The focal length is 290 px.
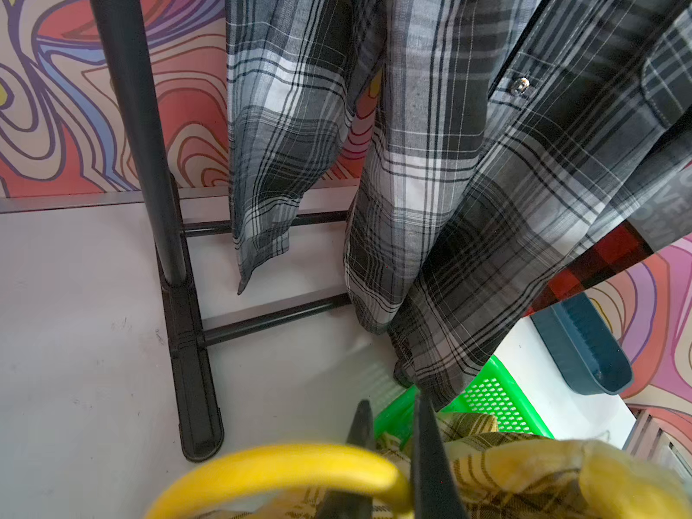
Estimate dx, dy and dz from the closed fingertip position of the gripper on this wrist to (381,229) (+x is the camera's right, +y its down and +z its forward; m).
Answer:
(0.026, -0.076, 0.182)

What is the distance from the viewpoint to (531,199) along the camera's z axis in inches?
8.93

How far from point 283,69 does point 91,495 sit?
40.4 centimetres

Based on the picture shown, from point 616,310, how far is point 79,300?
0.986 m

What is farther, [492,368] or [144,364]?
[492,368]

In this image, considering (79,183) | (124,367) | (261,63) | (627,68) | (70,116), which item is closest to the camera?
(627,68)

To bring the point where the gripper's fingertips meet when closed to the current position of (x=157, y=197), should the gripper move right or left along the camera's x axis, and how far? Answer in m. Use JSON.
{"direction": "left", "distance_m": 0.169}

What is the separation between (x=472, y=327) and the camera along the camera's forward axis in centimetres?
29.8

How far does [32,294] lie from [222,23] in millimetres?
371

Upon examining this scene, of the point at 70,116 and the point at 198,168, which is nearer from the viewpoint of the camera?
the point at 70,116

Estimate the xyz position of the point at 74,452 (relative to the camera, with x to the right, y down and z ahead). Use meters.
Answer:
(-0.262, 0.176, 0.315)

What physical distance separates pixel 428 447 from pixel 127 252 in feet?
1.569

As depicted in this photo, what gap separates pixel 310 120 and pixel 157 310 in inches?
11.89

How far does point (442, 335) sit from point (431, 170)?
0.653ft

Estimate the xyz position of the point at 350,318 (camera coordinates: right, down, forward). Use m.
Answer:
(0.011, 0.091, 0.485)

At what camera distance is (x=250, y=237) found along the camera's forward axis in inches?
15.87

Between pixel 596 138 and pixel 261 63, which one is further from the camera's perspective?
pixel 261 63

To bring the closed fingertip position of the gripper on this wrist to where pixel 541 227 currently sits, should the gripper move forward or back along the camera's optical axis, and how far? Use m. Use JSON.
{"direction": "forward", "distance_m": 0.127}

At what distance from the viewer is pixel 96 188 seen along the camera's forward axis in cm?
47.1

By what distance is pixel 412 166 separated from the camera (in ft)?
0.695

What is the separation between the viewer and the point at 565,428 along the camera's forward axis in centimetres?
50.6

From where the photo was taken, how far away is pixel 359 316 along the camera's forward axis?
43.2 centimetres

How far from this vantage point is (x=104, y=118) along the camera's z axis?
15.93 inches

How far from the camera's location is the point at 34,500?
11.51 inches

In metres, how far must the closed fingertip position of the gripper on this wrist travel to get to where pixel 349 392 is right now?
0.354

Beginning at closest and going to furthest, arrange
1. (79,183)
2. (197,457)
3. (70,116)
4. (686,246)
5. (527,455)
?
1. (527,455)
2. (197,457)
3. (70,116)
4. (79,183)
5. (686,246)

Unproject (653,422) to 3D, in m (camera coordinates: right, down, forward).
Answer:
(0.710, 0.353, 0.600)
